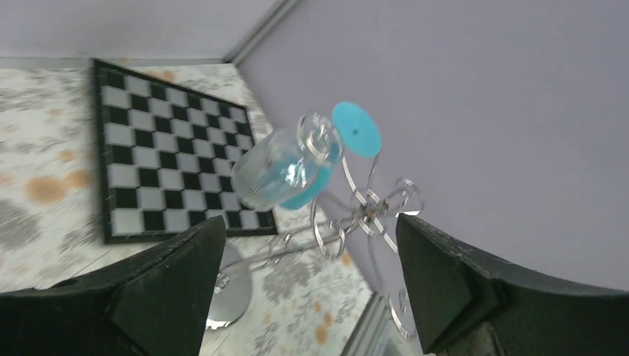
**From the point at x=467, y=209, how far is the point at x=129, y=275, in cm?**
approx 72.1 centimetres

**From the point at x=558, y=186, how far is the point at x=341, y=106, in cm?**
approx 49.0 centimetres

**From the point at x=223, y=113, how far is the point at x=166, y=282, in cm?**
approx 63.8 centimetres

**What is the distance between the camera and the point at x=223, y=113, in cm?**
That's 68.3 centimetres.

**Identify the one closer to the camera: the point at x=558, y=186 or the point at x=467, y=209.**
Pretty sure it's the point at x=558, y=186.

